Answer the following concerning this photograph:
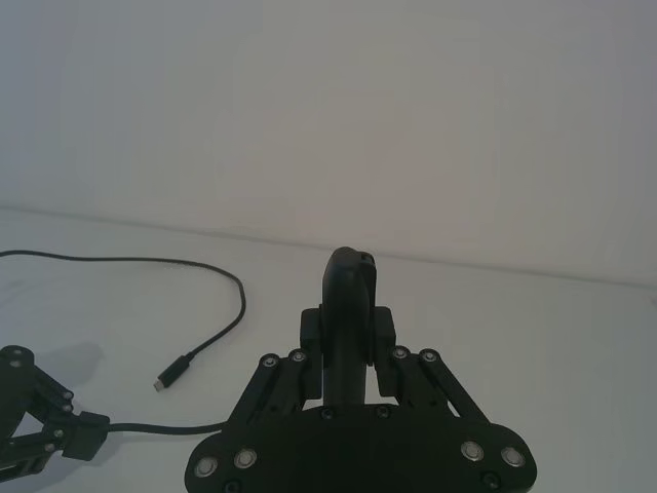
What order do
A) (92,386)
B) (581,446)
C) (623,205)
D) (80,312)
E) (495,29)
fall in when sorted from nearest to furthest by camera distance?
(581,446) → (92,386) → (80,312) → (495,29) → (623,205)

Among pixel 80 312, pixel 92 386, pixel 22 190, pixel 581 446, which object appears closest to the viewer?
pixel 581 446

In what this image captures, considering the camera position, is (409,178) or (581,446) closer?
(581,446)

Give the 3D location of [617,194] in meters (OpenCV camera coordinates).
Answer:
(0.344, -0.062, 0.478)

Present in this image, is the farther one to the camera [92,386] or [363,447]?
[92,386]

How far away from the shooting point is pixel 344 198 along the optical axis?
0.554m

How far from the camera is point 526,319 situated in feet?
1.329

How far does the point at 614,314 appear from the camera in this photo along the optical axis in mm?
420

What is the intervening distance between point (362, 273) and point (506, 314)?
1.032ft

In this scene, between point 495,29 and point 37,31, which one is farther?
point 37,31

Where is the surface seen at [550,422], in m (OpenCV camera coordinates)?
(0.161, 0.129, 0.292)

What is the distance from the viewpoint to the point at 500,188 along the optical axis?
0.506m

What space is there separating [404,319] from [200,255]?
0.275 meters

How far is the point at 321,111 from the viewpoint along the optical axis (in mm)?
506

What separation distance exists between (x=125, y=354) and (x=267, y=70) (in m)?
0.359

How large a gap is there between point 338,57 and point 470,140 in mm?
187

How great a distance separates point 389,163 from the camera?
1.704 feet

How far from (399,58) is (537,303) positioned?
0.315m

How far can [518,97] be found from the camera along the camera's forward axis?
0.456 meters

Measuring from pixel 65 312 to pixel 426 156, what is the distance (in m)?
0.434

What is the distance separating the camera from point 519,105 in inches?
18.09

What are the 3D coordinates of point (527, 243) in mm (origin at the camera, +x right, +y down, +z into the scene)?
(260, -3, 530)

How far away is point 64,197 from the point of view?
2.121 ft
